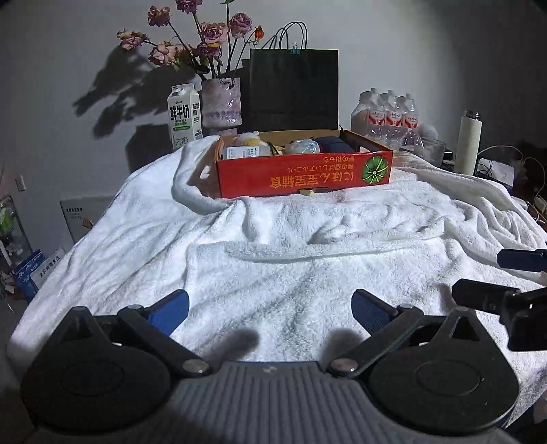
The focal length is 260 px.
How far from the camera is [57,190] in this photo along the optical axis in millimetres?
904

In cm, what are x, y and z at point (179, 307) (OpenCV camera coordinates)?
(-4.8, 4.1, 12.3)

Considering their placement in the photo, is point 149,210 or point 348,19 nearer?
point 149,210

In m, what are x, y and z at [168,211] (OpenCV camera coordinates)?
(-0.166, -0.028, 0.390)

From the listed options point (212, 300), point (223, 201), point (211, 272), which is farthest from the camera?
point (223, 201)

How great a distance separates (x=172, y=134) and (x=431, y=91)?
0.848 metres

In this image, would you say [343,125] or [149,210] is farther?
[343,125]

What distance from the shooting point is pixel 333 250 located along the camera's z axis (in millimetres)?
278

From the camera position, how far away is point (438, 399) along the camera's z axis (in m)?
0.039

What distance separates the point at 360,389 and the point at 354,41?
0.863 metres

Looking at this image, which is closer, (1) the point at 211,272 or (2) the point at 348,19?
(1) the point at 211,272

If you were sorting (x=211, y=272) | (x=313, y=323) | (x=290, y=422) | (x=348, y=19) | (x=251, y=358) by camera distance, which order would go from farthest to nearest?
(x=348, y=19) → (x=211, y=272) → (x=313, y=323) → (x=251, y=358) → (x=290, y=422)

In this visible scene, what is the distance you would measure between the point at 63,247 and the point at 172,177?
3.805 feet

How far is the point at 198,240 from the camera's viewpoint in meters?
0.294

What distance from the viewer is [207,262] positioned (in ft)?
0.894

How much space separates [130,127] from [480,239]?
1.029 meters

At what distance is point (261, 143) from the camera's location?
0.466 m

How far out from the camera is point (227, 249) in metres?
0.283

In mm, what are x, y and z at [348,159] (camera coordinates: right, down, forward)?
(131, -119, 409)

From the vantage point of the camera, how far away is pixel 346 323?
0.637ft

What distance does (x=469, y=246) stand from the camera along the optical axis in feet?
0.881

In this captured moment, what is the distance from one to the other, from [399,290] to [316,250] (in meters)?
0.101

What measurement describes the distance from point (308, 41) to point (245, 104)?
0.944ft
